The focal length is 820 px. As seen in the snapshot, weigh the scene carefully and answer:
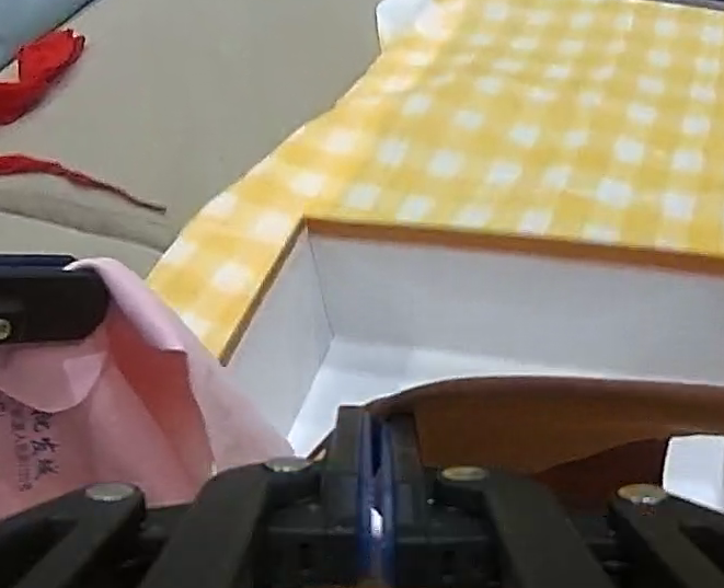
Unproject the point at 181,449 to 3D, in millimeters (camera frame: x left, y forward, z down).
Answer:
(50, 221, 43)

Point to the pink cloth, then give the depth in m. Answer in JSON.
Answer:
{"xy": [162, 408], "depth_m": 0.217}

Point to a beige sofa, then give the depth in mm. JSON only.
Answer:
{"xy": [227, 47], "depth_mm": 1003}

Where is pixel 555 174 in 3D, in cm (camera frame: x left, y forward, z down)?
(-17.1, 70.7, -10.4)

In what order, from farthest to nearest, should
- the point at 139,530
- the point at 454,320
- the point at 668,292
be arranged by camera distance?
the point at 454,320
the point at 668,292
the point at 139,530

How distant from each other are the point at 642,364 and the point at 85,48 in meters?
0.859

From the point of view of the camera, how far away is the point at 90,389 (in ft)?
0.700

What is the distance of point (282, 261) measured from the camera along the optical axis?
509mm

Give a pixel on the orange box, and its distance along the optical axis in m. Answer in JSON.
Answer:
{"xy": [535, 256], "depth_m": 0.491}

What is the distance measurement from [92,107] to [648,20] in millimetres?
671

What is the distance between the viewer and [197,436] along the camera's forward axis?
21.6 cm

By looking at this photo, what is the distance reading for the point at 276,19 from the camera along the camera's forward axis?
3.465ft

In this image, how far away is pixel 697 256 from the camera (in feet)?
1.482

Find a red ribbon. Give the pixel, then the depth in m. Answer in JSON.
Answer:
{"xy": [10, 101], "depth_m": 0.909}

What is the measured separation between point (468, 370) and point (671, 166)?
29.2 cm

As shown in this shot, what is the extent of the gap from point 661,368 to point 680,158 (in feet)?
0.865

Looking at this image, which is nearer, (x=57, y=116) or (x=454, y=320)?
(x=454, y=320)

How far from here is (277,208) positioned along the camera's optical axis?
28.66 inches

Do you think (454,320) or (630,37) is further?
(630,37)

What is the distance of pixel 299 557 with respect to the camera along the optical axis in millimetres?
93

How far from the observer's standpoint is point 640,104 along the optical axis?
76.8 centimetres
